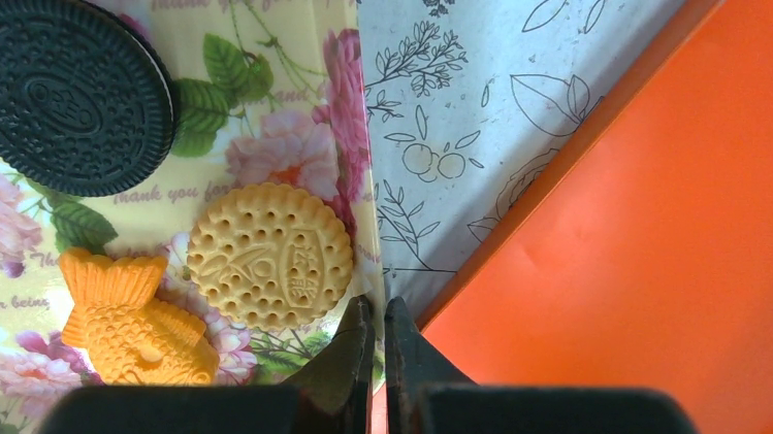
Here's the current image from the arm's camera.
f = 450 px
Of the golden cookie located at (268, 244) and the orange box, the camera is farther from the orange box.
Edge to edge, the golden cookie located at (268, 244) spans 5 cm.
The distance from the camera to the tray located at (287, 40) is 11 cm.
